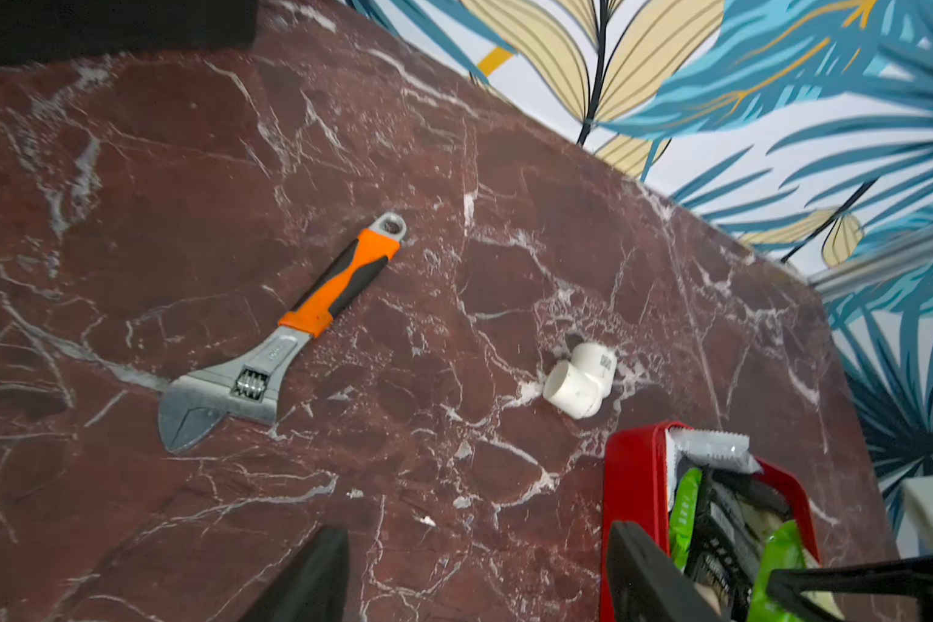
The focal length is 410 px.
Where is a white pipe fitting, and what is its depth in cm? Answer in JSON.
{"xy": [577, 387], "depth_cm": 31.9}
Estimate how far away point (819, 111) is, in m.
0.48
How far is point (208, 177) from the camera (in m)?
0.28
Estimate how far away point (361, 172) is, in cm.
33.6
